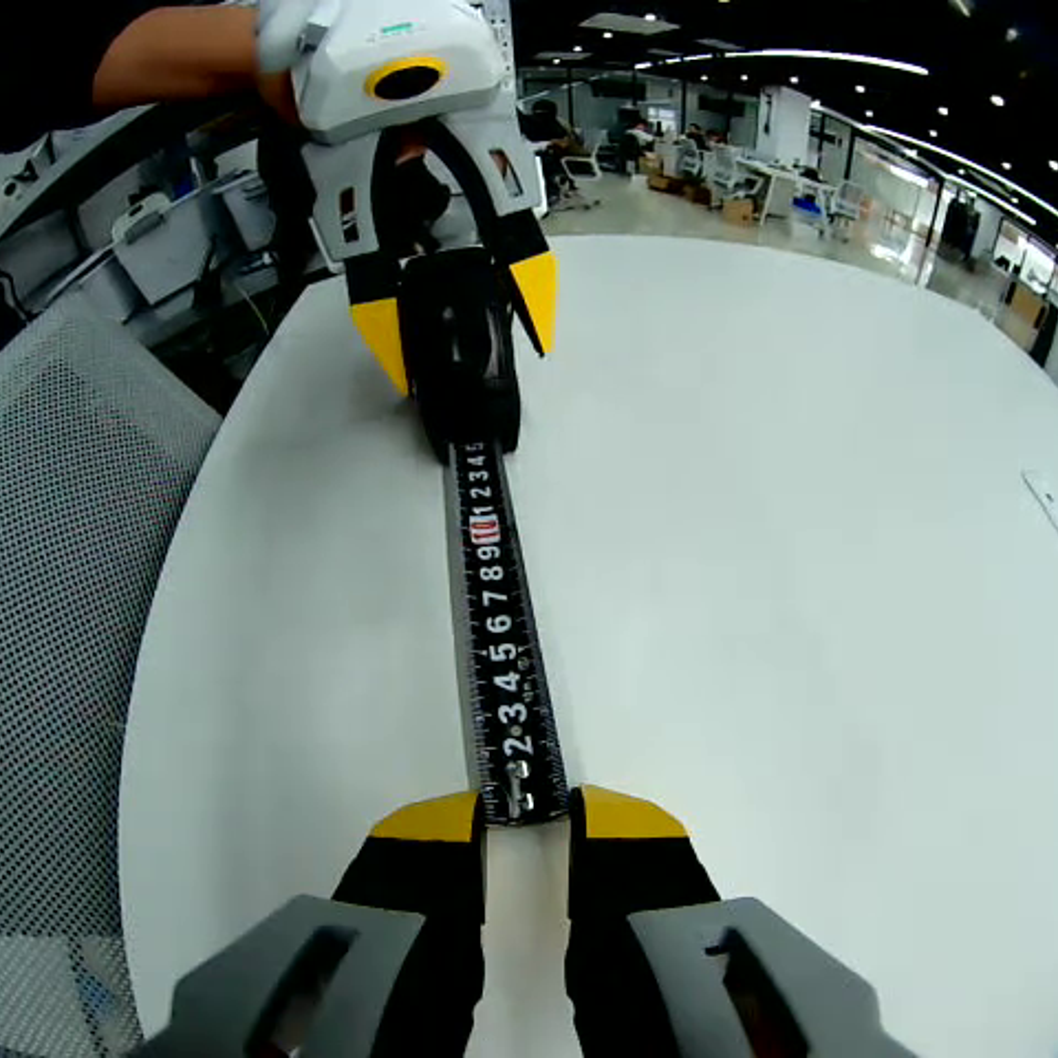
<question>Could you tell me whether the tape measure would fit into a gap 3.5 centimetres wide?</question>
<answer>Yes</answer>
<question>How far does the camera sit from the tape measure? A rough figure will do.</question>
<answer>Roughly 13 centimetres</answer>
